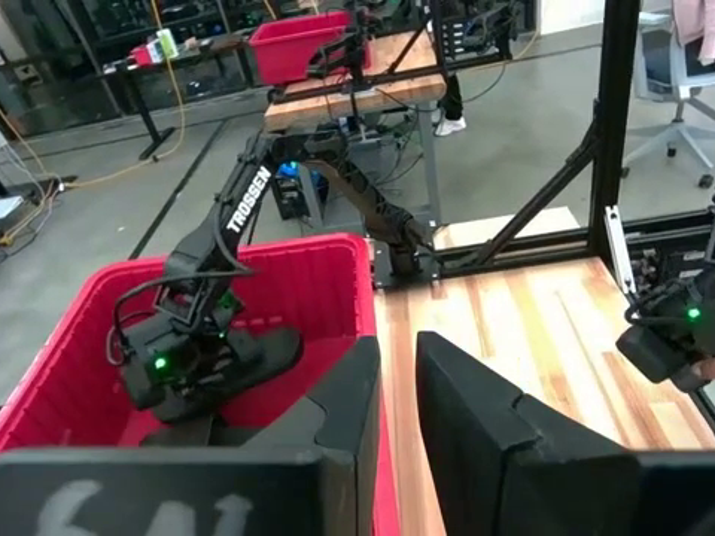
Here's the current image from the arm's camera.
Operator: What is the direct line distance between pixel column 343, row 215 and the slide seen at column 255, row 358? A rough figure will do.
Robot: Around 6 feet.
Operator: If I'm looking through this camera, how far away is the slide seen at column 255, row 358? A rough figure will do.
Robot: Around 2 feet.
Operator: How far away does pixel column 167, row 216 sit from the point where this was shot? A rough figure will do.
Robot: Around 11 feet.
